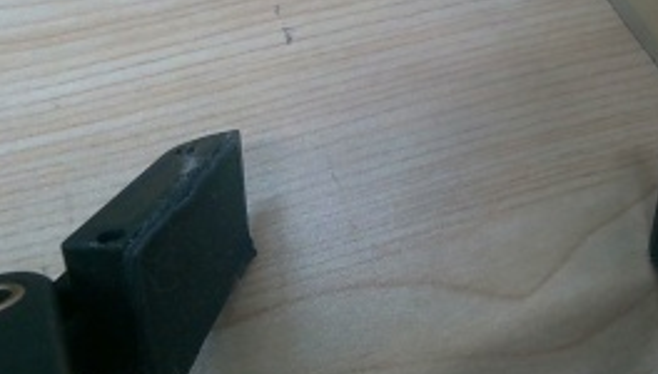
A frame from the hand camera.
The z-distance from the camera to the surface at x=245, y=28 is 13 cm.
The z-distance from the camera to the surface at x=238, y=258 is 10 cm.
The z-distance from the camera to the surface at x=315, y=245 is 10 cm.
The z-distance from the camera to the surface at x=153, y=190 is 7 cm.
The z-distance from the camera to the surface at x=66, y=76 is 13 cm.
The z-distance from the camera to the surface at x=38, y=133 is 12 cm.
